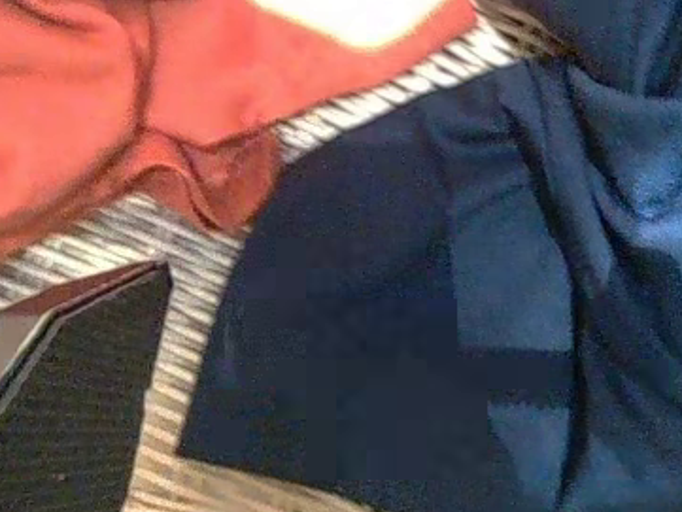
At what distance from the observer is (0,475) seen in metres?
0.073

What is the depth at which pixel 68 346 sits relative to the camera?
0.085 m

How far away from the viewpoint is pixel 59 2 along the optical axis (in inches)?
6.56

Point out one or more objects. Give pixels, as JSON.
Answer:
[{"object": "red garment", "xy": [50, 38]}, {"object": "navy garment", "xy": [656, 189]}]

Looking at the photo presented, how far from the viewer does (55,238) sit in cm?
19.5
